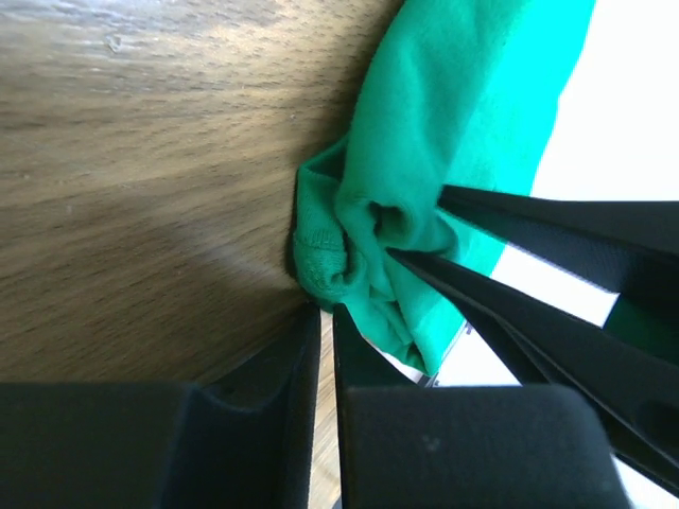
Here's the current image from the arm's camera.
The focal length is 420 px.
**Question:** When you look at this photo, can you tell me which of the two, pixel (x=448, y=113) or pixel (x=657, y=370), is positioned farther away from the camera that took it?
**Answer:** pixel (x=448, y=113)

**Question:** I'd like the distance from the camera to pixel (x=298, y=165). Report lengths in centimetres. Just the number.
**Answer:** 10.9

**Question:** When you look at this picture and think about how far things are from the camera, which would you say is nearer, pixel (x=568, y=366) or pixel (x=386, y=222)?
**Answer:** pixel (x=568, y=366)

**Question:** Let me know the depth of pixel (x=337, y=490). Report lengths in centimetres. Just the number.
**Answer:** 31.6

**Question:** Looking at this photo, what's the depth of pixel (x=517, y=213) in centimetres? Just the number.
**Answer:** 11.1

